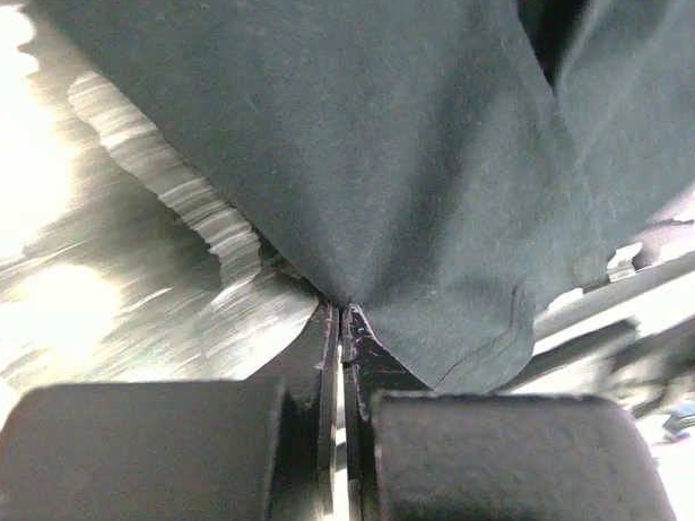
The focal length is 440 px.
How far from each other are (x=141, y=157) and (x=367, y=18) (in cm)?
7.5

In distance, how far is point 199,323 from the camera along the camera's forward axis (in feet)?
0.47

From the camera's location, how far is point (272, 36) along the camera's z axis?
0.390 ft

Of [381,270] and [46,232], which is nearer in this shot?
[46,232]

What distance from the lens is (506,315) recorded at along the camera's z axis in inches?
7.96

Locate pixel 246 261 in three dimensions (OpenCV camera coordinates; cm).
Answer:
(-3.2, 0.0, 14.2)

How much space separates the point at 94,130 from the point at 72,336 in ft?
0.20

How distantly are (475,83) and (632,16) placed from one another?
0.07 metres

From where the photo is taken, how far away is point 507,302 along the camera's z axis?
19.9 cm

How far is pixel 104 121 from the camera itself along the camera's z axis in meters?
0.11

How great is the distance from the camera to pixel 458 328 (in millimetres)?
187

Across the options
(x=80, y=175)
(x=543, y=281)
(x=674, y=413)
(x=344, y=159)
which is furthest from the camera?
(x=674, y=413)

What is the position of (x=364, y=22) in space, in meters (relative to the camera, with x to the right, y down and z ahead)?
(0.005, -0.069, 0.126)

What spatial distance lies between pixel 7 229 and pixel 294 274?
0.08 meters

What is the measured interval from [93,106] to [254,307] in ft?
0.25

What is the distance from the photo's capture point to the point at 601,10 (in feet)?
0.51

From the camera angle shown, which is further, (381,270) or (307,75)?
(381,270)

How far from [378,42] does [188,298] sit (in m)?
0.10

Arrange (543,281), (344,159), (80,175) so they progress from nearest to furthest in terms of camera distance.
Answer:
(80,175) < (344,159) < (543,281)

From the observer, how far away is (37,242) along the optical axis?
0.12 metres

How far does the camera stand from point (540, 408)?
34 millimetres

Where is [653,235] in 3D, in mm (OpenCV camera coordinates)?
(156, -13, 222)
